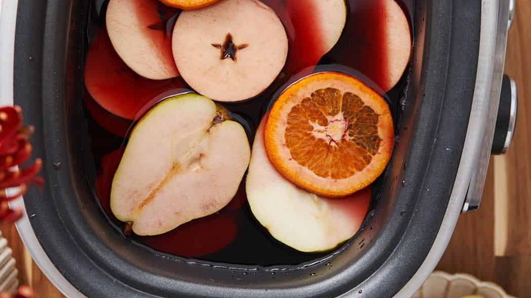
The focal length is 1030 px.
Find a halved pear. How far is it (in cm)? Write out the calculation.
Location: (180, 165)
Edge pixels: (126, 221), (225, 114)
Apparent size = √((225 − 126)² + (221 − 114)²) = 146 px
Real size ≈ 8.9 cm
Distance = focal length × real size ÷ apparent size = 1030 × 8.9 ÷ 146 = 62.8 cm
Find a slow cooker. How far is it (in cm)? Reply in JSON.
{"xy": [447, 51], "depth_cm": 56.1}
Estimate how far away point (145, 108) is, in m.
0.633
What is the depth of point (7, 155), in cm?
43.7
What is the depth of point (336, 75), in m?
0.618
